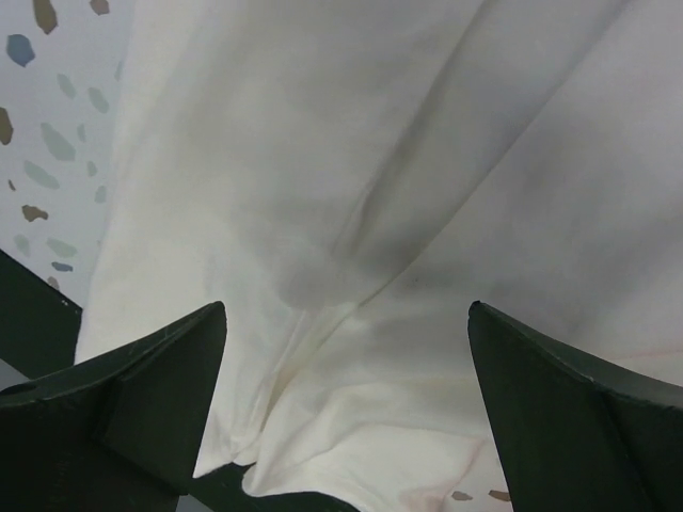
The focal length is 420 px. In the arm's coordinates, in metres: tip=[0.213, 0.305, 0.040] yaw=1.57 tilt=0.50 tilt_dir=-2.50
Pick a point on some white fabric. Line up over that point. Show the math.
White fabric: pixel (345, 170)
Going straight down, the gripper lands at: (370, 272)
Offset right in the image ≈ -0.009 m
Offset up in the image ≈ 0.043 m
Image right, in the arm's axes = (cos(yaw), sin(yaw)) = (cos(1.57), sin(1.57)) = (0.001, 1.000)
Image up, in the arm's axes = (-sin(yaw), cos(yaw)) = (-1.000, 0.001)
Move = offset right * image right + offset up * image up = -0.009 * (0.001, 1.000) + 0.043 * (-1.000, 0.001) = (-0.043, -0.009) m
Target = tip + move = (0.213, 0.305) + (-0.043, -0.009) = (0.170, 0.296) m
Distance to move = sqrt((-0.043)^2 + (-0.009)^2) = 0.044 m
Lined up before moving (within 0.02 m)? 0.044 >= 0.02, so no
